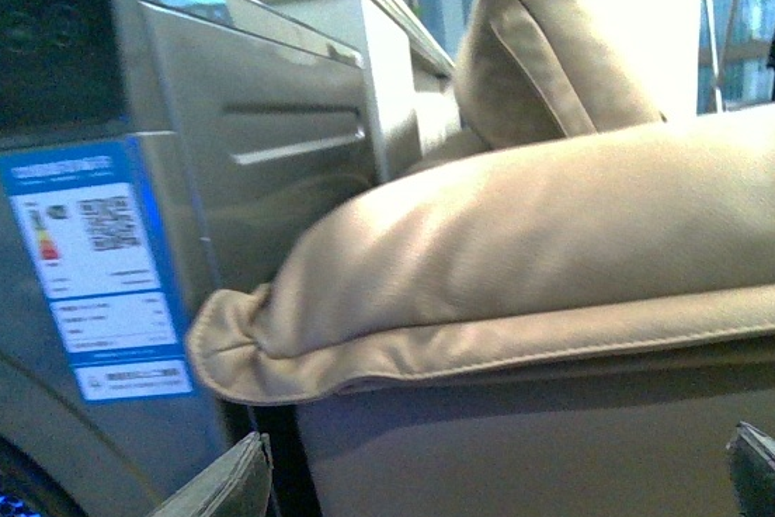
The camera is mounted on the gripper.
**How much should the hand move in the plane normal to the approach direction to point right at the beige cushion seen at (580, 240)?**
To center the beige cushion seen at (580, 240) on the tool axis, the gripper moves 0.062 metres to the right and 0.038 metres down.

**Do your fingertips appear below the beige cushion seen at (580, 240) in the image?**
Yes.

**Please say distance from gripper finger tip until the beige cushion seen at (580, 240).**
Around 0.201 metres to the beige cushion seen at (580, 240).

